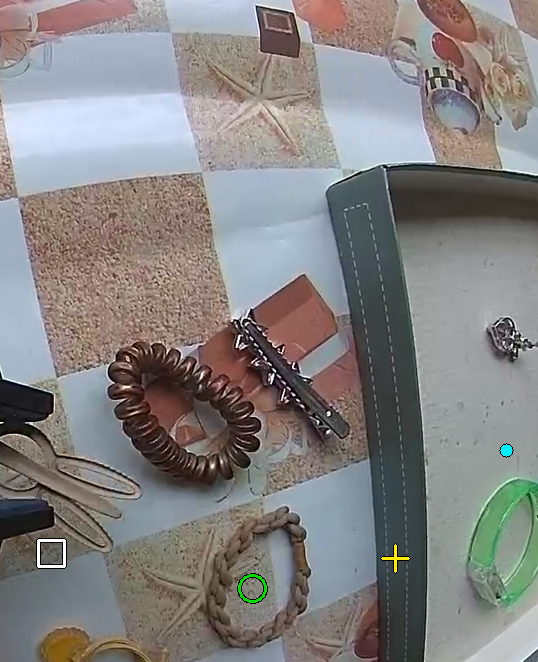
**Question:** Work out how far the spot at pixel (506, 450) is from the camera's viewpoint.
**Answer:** about 271 millimetres

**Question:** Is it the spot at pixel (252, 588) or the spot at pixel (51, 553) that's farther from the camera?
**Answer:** the spot at pixel (252, 588)

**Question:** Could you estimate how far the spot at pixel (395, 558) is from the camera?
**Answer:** about 214 millimetres

